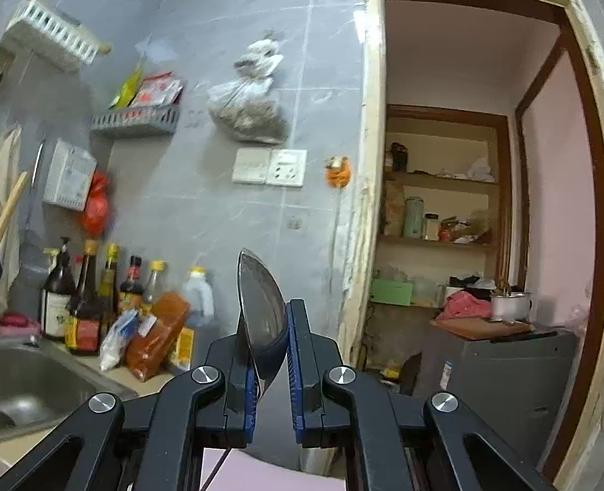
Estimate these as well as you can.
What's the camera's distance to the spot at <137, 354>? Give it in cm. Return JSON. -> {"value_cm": 62.0}
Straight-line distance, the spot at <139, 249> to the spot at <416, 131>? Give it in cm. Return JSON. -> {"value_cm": 186.2}
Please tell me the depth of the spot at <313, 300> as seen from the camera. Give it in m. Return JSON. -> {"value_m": 0.716}
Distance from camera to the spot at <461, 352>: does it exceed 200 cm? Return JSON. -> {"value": false}
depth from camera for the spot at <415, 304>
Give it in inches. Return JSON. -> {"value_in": 71.4}
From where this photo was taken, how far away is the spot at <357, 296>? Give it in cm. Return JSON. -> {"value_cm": 70.8}
